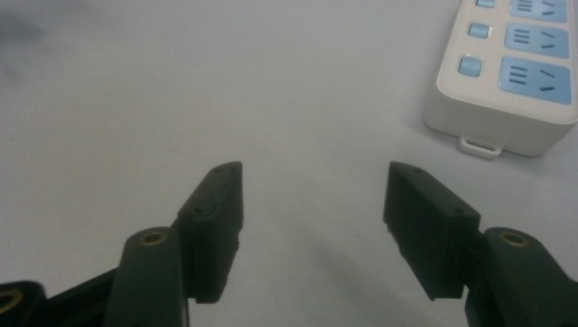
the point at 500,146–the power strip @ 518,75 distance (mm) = 41
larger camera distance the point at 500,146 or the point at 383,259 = point at 500,146
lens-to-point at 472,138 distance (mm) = 171
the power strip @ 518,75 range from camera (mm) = 165
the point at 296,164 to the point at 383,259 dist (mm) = 70
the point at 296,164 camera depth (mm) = 176
